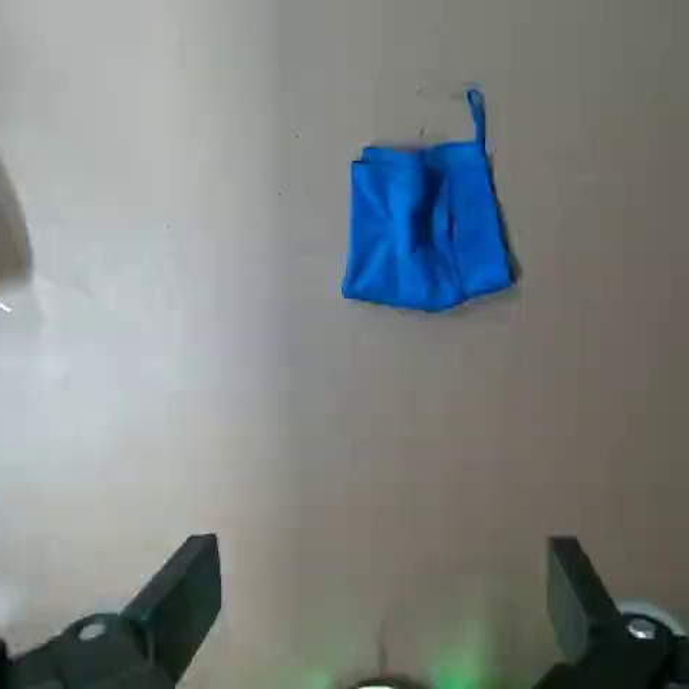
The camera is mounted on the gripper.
(1) Distance of the cloth seen at (427, 243) from the lens?
Solution: The cloth seen at (427, 243) sits about 0.530 m away.
(2) Alignment to the cloth seen at (427, 243), two components please: lateral and vertical.
Solution: It needs 0.016 m right and 0.109 m up.
